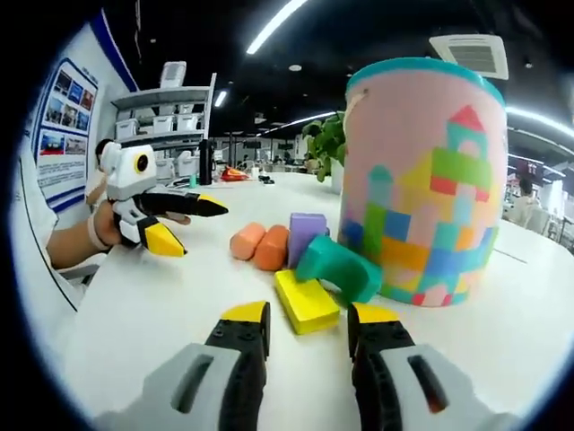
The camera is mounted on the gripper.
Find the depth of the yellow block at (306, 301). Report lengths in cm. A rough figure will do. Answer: It's about 12 cm away.
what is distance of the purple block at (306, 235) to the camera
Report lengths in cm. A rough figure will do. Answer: About 16 cm from the camera.
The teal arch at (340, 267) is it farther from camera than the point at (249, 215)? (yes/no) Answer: No.
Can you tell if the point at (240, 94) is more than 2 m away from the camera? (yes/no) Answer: Yes.
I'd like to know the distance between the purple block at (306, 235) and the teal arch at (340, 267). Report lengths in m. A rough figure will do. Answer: About 0.04 m.
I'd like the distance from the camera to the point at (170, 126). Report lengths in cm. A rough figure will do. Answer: Looks like 169 cm.
